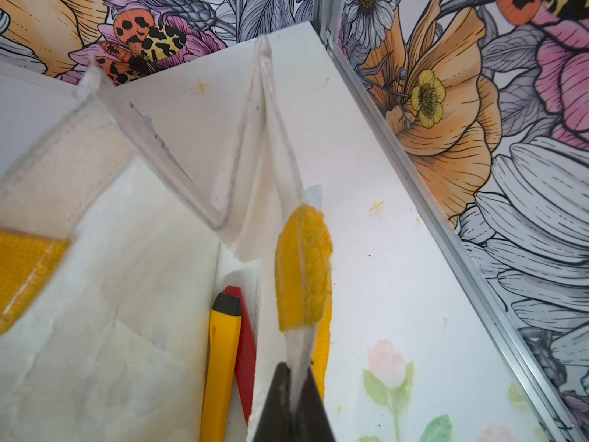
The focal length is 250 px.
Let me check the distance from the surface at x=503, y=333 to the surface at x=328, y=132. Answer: About 0.361 m, straight-line.
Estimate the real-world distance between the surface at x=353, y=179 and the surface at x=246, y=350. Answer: Roughly 0.248 m in a straight line.
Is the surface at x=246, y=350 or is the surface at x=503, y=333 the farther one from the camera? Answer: The farther one is the surface at x=503, y=333.
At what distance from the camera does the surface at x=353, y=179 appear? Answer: Roughly 0.352 m from the viewpoint.
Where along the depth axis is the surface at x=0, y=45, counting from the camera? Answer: It's roughly 0.305 m from the lens.
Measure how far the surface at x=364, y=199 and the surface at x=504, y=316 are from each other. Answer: I'd say 0.248 m.
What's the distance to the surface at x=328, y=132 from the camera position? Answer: About 0.381 m.
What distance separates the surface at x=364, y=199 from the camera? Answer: About 0.341 m from the camera.
